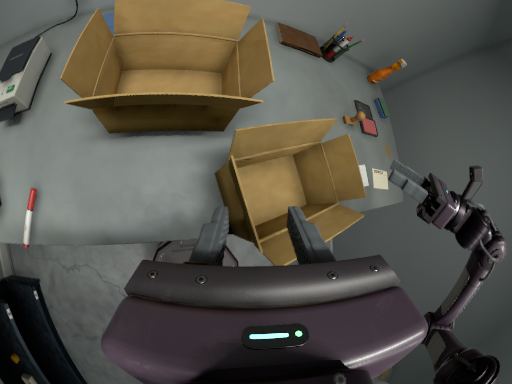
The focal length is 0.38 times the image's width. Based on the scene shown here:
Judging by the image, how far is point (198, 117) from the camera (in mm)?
329

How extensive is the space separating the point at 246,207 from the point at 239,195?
43 mm

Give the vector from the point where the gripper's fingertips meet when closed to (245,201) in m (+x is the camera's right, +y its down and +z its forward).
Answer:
(-0.015, -0.009, 0.075)

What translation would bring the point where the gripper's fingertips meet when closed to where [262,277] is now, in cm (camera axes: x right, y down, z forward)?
(0.1, 1.1, -9.5)

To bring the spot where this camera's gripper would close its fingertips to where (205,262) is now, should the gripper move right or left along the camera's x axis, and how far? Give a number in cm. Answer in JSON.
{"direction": "left", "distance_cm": 2.7}

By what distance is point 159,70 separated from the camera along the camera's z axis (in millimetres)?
359

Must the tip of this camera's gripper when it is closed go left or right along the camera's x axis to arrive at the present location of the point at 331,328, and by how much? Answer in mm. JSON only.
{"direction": "right", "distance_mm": 21}

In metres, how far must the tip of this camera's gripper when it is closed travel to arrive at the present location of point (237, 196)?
0.151

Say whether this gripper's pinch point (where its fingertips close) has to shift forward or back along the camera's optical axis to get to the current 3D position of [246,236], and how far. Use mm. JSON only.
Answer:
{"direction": "forward", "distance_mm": 167}

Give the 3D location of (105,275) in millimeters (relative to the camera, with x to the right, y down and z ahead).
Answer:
(-989, 549, 915)

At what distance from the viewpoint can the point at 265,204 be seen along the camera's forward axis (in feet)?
1.446

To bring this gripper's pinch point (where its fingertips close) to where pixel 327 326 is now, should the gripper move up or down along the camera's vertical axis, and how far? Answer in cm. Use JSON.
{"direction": "down", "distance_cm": 1.9}

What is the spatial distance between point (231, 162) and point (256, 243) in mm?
113

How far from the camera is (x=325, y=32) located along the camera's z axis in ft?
1.847

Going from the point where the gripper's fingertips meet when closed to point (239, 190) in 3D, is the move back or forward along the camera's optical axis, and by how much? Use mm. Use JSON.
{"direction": "forward", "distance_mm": 92}

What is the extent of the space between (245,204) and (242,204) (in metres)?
0.037

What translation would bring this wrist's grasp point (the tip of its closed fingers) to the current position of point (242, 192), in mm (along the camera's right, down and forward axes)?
(-18, -21, 74)

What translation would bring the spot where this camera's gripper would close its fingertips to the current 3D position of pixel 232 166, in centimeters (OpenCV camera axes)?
(-3.2, -5.4, 8.8)

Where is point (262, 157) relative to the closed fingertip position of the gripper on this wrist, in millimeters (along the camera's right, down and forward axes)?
(11, -87, 203)

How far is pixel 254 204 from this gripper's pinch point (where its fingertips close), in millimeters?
267
